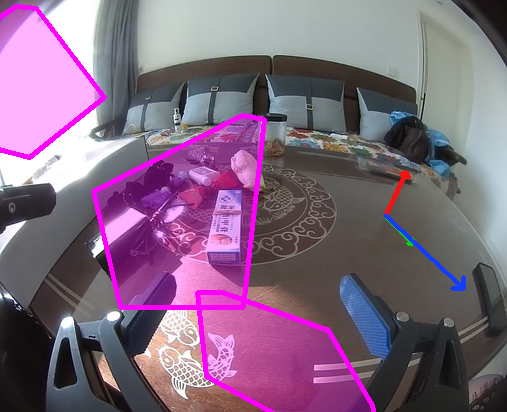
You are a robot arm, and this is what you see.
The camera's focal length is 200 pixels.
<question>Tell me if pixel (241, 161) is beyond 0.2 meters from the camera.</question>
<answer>yes</answer>
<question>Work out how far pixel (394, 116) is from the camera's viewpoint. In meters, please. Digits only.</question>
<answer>1.010</answer>
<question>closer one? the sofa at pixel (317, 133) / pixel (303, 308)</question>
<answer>pixel (303, 308)</answer>
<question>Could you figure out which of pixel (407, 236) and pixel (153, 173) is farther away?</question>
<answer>pixel (153, 173)</answer>
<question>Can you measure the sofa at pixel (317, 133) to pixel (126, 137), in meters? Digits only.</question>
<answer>1.442</answer>
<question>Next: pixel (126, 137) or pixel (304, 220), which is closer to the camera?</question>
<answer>pixel (304, 220)</answer>
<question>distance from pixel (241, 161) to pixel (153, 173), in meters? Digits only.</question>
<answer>0.193</answer>
